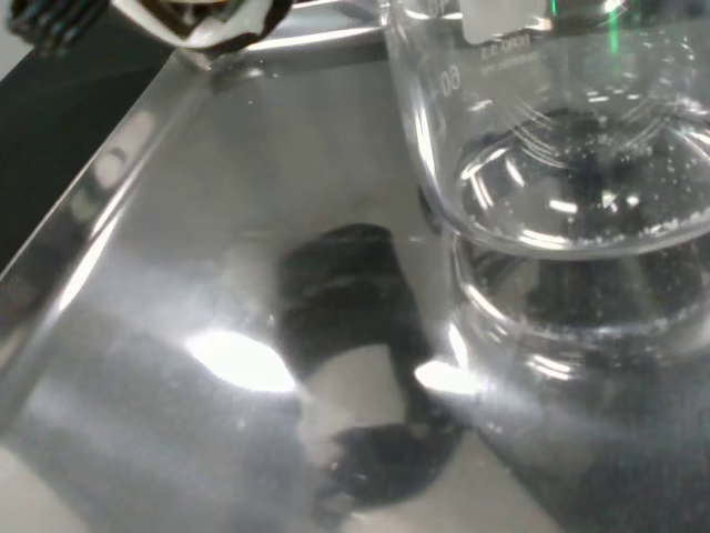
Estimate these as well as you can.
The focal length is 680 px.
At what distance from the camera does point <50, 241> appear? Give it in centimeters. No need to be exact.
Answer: 28cm, roughly.
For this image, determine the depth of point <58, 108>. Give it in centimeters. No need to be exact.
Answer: Around 37cm.
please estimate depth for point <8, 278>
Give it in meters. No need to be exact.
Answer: It's roughly 0.27m from the lens.
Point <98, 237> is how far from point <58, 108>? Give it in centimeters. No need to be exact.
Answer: Somewhere around 13cm.
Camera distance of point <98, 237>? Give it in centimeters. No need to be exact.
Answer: Somewhere near 27cm.
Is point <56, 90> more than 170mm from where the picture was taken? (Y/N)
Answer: Y.
